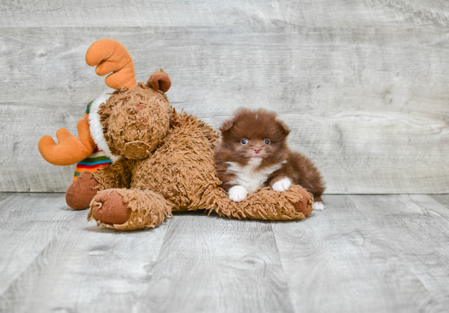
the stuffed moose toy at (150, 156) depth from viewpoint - 87.6 cm
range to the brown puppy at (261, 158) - 84.5 cm
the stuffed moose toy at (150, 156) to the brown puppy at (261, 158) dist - 17.5 cm
